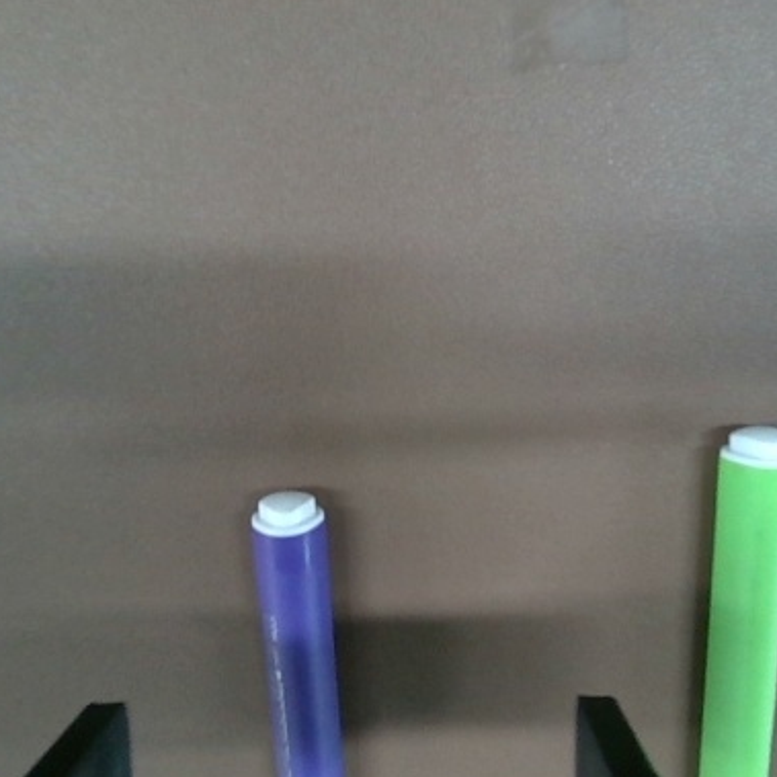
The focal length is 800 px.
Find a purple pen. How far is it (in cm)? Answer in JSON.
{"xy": [302, 698], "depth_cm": 17.6}
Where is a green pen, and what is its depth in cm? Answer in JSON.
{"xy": [753, 618], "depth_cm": 17.5}
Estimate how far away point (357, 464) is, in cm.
17.2
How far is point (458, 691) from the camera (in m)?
0.186
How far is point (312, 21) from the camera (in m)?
0.151
